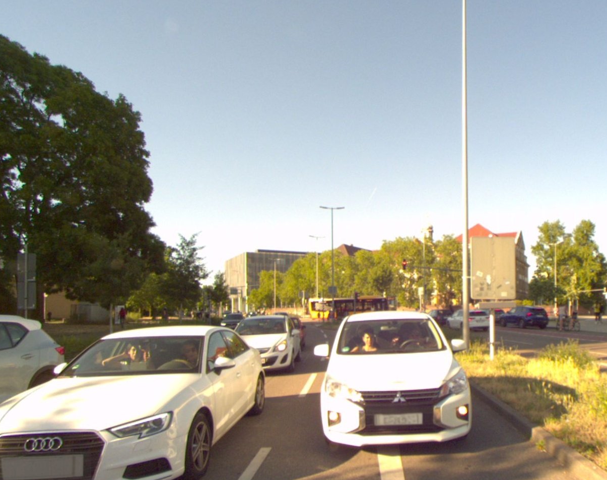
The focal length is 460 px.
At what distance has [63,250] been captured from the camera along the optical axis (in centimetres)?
2968

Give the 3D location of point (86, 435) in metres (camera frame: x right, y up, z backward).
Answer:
(-1.65, -1.55, -3.73)

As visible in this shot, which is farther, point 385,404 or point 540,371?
point 540,371

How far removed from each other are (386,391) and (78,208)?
29970 mm

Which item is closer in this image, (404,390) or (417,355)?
(404,390)

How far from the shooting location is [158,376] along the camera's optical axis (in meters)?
6.02

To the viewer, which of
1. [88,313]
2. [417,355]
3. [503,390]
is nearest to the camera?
[417,355]

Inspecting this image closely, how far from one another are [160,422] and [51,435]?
76 cm

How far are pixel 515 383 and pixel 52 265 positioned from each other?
1172 inches

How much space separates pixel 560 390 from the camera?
734 cm

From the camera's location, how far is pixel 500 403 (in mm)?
6457

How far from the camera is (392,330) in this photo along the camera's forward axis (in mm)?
5855

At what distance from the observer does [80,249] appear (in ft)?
103

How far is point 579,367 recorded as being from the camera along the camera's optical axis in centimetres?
839

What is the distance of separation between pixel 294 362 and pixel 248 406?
7.76 meters

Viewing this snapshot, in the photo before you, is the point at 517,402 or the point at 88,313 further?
the point at 88,313

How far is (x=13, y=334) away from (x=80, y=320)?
42.5 m

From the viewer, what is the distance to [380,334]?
5.77 metres

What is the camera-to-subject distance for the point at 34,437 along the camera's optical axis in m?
3.79

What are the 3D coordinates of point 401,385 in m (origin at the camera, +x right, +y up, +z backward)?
(1.02, -1.48, -4.44)

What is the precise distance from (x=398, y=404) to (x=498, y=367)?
692cm

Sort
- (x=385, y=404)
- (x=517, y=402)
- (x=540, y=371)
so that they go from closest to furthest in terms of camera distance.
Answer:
(x=385, y=404) → (x=517, y=402) → (x=540, y=371)

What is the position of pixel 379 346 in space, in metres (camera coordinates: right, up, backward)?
(1.28, -1.75, -7.24)
